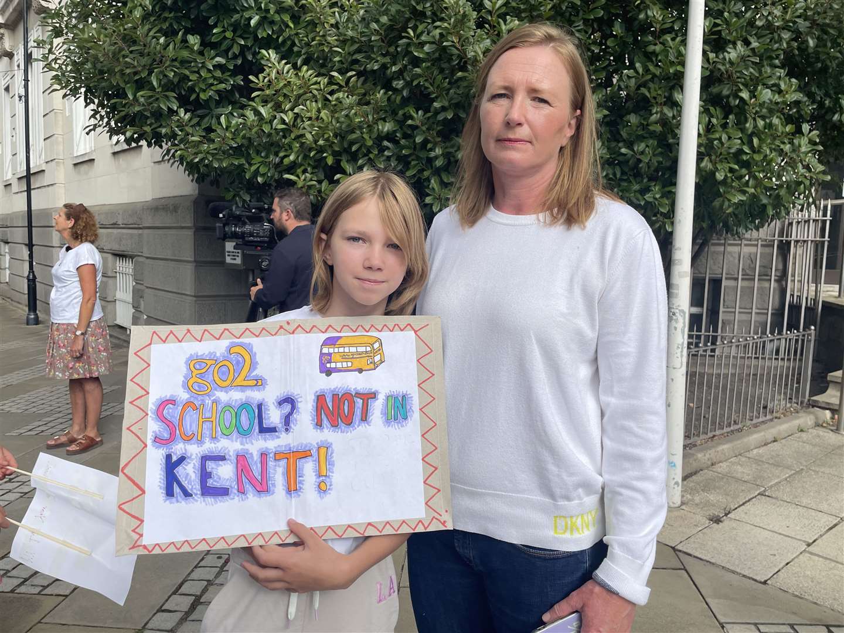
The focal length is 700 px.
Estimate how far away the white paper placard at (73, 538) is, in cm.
162.2
